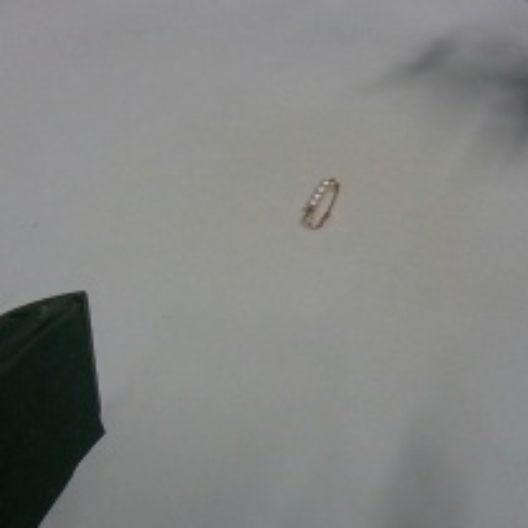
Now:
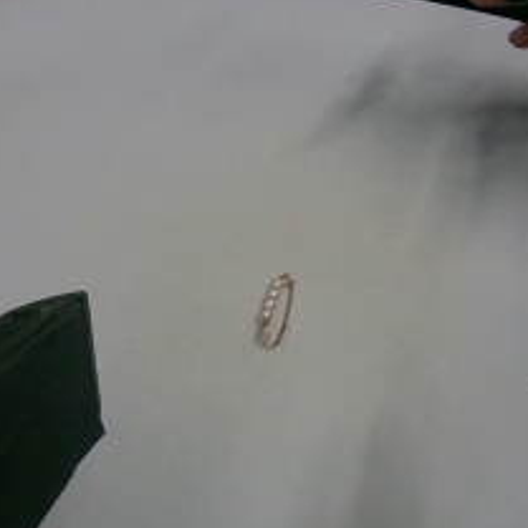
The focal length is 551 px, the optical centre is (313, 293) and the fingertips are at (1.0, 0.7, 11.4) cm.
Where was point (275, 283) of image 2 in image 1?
[324, 183]
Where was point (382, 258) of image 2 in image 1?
[421, 180]
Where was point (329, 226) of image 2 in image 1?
[376, 151]
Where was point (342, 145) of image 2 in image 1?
[394, 97]
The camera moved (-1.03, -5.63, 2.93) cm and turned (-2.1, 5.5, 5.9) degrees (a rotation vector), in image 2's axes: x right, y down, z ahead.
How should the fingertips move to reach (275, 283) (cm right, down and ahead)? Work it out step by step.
Same point in image 1: (324, 183)
Lens distortion: small
Without the rotation = (324, 183) rotated by (2.1, -5.5, -5.9) degrees = (258, 164)
Disparity in y = 164 - 283 = -119 px
Pixels from centre = 164 - 293 = -129 px
Depth = (focal length · move down - pixels from centre · move ahead) / disparity = (551 · (-5.63) - (-129) · 2.93) / (-119) = (-3102.13 - (-377.97)) / (-119) = -2724.16 / (-119) = 22.9 cm
Right of the camera = (x - centre x) · depth / focal length = (275 - 313) · 22.9 / 551 = -1.6 cm
Down from the camera = (y - centre y) · depth / focal length = (283 - 293) · 22.9 / 551 = -0.4 cm
From the fingertips = (right, down, depth) - fingertips = (-1.6, -0.4, 22.9) - (1.0, 0.7, 11.4) = (-2.6, -1.1, 11.5) cm
Would closing now pinch that exact spot? no
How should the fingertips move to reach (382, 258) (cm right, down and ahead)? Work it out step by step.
Same point in image 1: (421, 180)
Lens distortion: small
Without the rotation = (421, 180) rotated by (2.1, -5.5, -5.9) degrees = (355, 153)
Disparity in y = 153 - 258 = -105 px
Pixels from centre = 153 - 293 = -140 px
Depth = (focal length · move down - pixels from centre · move ahead) / disparity = (551 · (-5.63) - (-140) · 2.93) / (-105) = (-3102.13 - (-410.2)) / (-105) = -2691.93 / (-105) = 25.6 cm
Right of the camera = (x - centre x) · depth / focal length = (382 - 313) · 25.6 / 551 = 3.2 cm
Down from the camera = (y - centre y) · depth / focal length = (258 - 293) · 25.6 / 551 = -1.6 cm
From the fingertips = (right, down, depth) - fingertips = (3.2, -1.6, 25.6) - (1.0, 0.7, 11.4) = (2.2, -2.3, 14.2) cm
Would closing now pinch that exact spot? no
